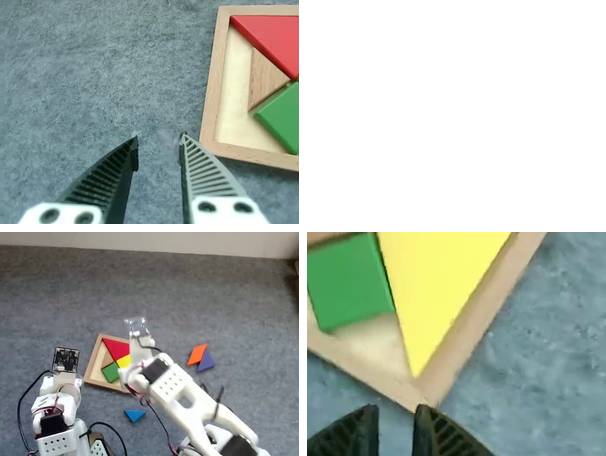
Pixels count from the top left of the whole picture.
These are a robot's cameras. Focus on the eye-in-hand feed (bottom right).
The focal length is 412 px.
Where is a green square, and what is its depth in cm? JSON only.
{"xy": [344, 280], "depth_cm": 17.4}
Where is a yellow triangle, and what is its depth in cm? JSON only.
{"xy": [450, 267], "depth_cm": 16.7}
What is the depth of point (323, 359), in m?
0.19
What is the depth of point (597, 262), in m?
0.17
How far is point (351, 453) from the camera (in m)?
0.10
